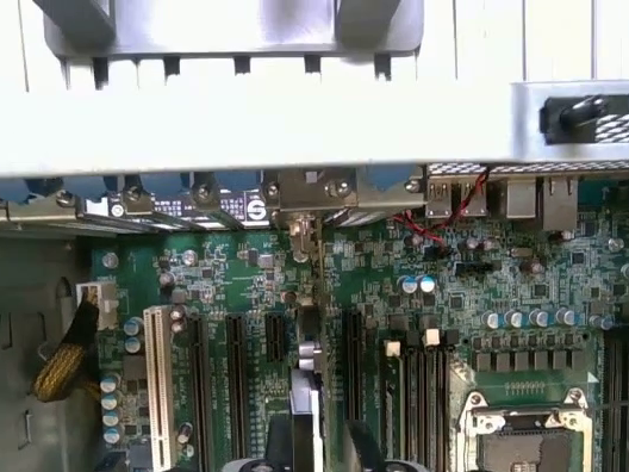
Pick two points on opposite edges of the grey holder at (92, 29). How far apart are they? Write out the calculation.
Actual span ≈ 20.5 cm
Edge pixels: (45, 28), (422, 28)
Span in pixels = 422 - 45 = 377 px
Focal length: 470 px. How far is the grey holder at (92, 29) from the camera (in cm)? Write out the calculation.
Distance from the camera = focal length × actual span / span in pixels = 470 × 20.5 / 377 = 25.6 cm
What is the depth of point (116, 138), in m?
0.09
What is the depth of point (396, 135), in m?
0.10
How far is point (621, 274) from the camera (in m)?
0.25
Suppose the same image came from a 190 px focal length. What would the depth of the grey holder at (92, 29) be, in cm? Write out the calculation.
Distance from the camera = focal length × actual span / span in pixels = 190 × 20.5 / 377 = 10.3 cm
